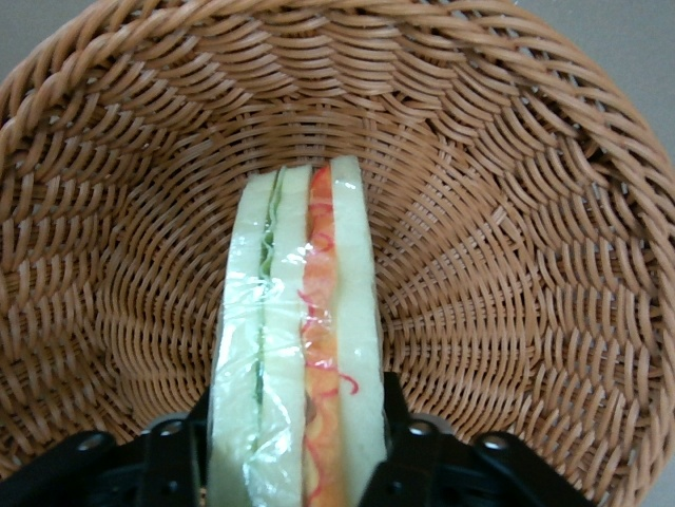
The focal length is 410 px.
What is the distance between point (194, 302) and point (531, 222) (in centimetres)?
16.0

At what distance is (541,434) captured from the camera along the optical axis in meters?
0.197

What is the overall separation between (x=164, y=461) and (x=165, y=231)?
114mm

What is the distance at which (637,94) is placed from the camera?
180mm

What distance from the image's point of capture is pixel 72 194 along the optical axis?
0.538ft

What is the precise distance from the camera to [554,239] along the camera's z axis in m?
0.175

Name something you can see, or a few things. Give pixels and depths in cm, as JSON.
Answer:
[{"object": "basket wall", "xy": [506, 211], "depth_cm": 18.2}, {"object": "sandwich", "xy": [301, 338], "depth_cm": 12.2}]

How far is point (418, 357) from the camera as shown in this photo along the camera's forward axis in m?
0.206

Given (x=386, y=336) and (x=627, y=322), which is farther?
(x=386, y=336)

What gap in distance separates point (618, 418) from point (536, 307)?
0.180 feet

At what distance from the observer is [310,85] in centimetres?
16.1

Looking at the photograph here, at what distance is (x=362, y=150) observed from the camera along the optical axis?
0.176 m

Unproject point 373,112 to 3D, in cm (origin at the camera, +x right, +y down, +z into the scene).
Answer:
(1.4, -6.1, 17.1)

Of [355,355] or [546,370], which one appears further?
[546,370]

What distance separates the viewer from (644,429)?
16.5 centimetres

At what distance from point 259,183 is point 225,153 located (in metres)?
0.030

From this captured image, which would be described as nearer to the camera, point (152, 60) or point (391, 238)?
point (152, 60)

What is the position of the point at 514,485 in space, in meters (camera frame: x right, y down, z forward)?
(0.039, 0.051, 0.091)
